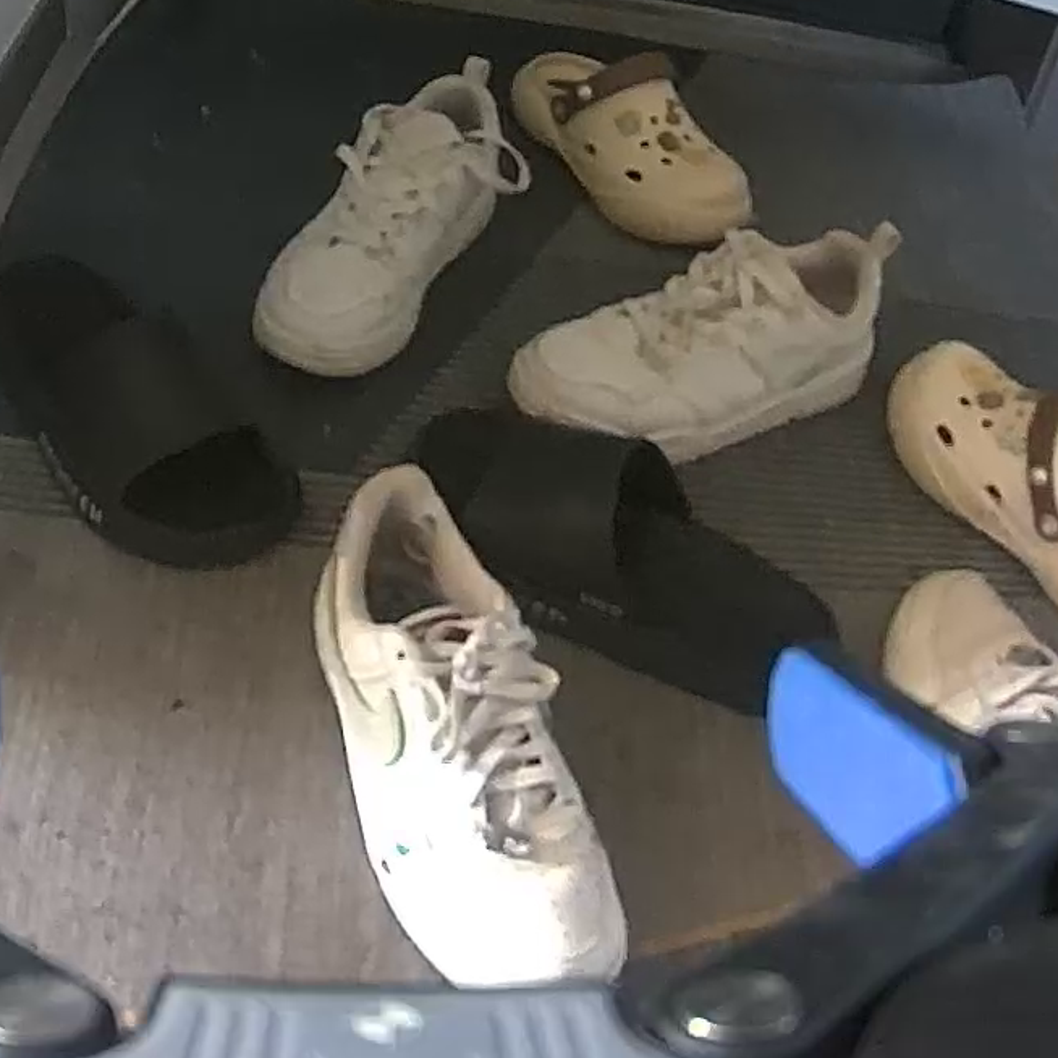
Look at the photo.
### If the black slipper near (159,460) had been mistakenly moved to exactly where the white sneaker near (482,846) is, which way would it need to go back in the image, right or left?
left

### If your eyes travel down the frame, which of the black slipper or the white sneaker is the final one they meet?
the white sneaker

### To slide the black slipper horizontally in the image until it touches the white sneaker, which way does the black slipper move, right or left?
right

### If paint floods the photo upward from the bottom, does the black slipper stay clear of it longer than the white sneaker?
yes

